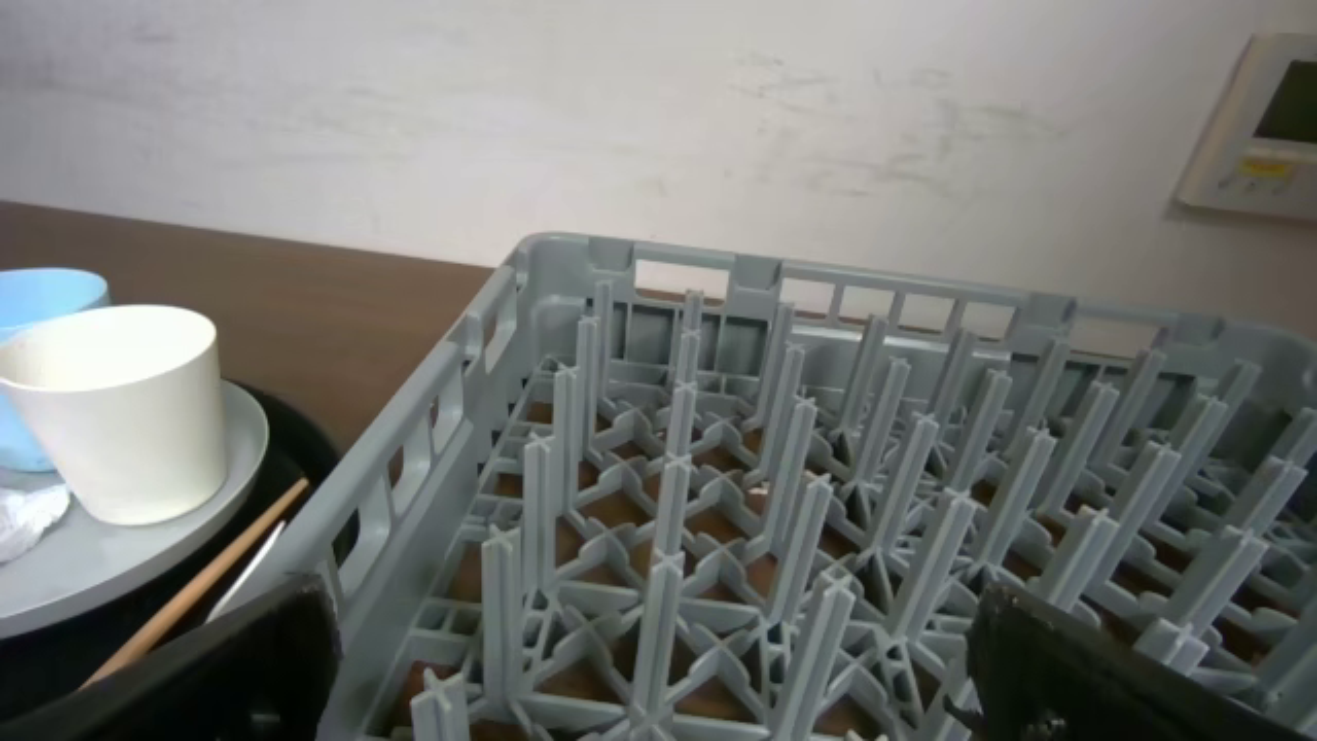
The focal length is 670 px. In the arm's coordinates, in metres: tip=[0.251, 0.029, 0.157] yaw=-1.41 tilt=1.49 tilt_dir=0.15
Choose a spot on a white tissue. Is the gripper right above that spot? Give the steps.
White tissue: at (33, 511)
Where the gripper would land: below the image
Offset right in the image ≈ -0.281 m
Offset up in the image ≈ 0.174 m
Image right, in the arm's axes = (cos(yaw), sin(yaw)) = (cos(-1.41), sin(-1.41)) = (0.160, -0.987)
Image up, in the arm's axes = (-sin(yaw), cos(yaw)) = (0.987, 0.160)
Move = offset right × image right + offset up × image up = -0.281 × (0.160, -0.987) + 0.174 × (0.987, 0.160) = (0.127, 0.305) m
Target = tip + move = (0.251, 0.029) + (0.127, 0.305) = (0.378, 0.334) m
Length of the move = √(0.127² + 0.305²) = 0.330 m
Lined up (within 0.02 m)? 0.330 ≥ 0.02, so no
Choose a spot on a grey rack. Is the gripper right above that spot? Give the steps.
Grey rack: at (706, 505)
Where the gripper would land: below the image
Offset right in the image ≈ 0.042 m
Offset up in the image ≈ 0.206 m
Image right, in the arm's axes = (cos(yaw), sin(yaw)) = (cos(-1.41), sin(-1.41)) = (0.160, -0.987)
Image up, in the arm's axes = (-sin(yaw), cos(yaw)) = (0.987, 0.160)
Move = offset right × image right + offset up × image up = 0.042 × (0.160, -0.987) + 0.206 × (0.987, 0.160) = (0.210, -0.008) m
Target = tip + move = (0.251, 0.029) + (0.210, -0.008) = (0.461, 0.021) m
Length of the move = √(0.210² + (-0.008)²) = 0.210 m
Lined up (within 0.02 m)? 0.210 ≥ 0.02, so no
